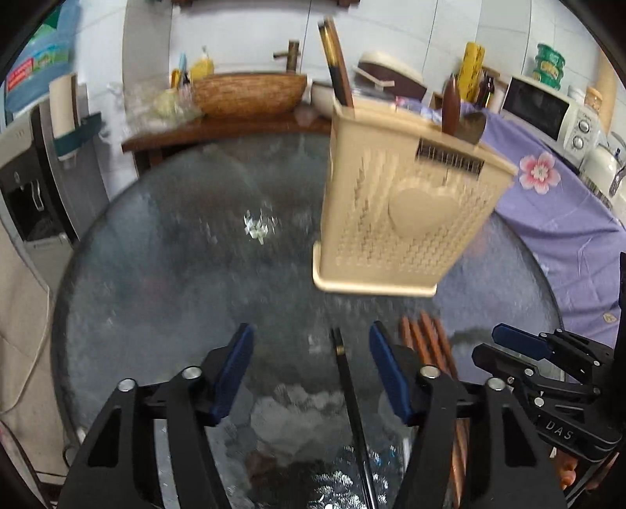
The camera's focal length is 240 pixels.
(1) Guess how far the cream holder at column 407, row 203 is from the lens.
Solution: 5.9 inches
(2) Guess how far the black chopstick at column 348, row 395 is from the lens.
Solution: 6.2 inches
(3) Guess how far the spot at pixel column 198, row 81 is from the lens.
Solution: 19.5 inches
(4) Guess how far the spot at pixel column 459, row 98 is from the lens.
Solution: 5.1 inches
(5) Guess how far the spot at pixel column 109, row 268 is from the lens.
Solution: 8.0 inches
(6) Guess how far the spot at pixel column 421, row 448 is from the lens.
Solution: 1.6 inches
